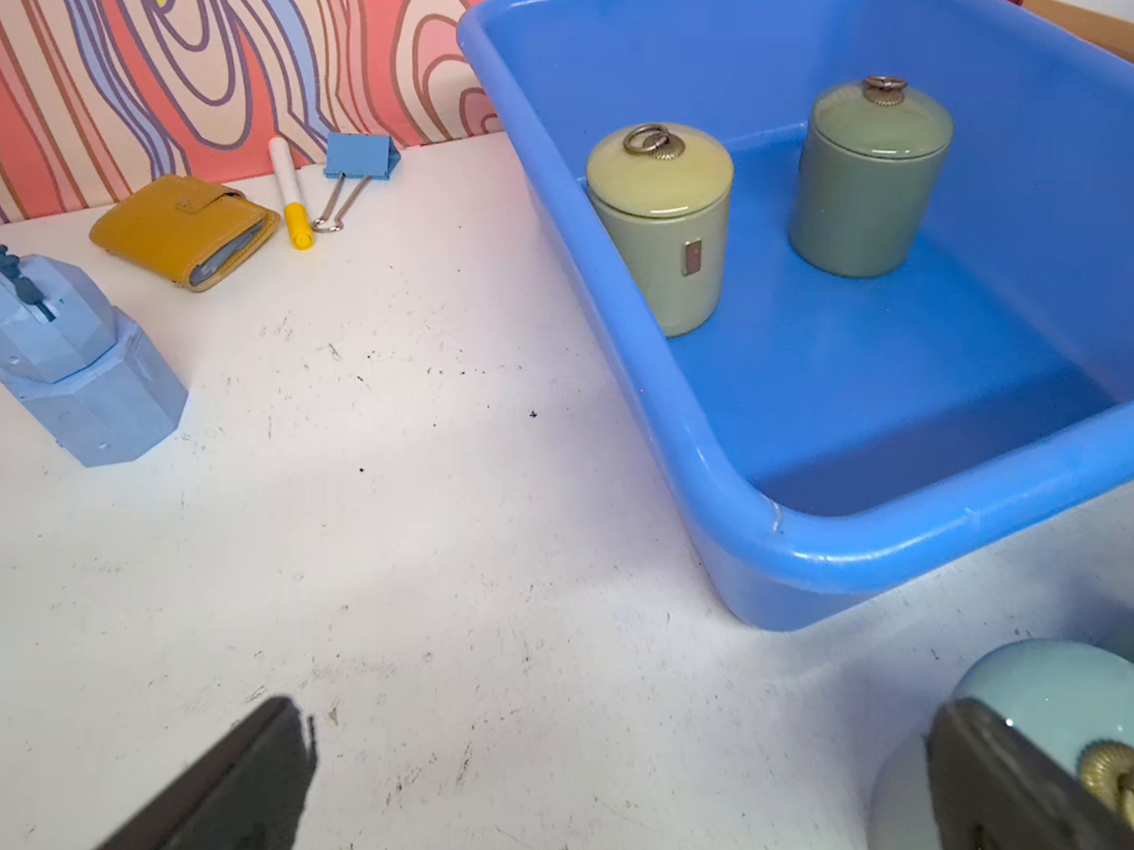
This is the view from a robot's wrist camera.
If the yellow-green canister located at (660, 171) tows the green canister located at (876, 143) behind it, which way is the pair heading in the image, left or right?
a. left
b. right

a

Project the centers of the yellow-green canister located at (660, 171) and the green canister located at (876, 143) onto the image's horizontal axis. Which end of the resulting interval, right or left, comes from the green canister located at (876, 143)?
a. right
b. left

a

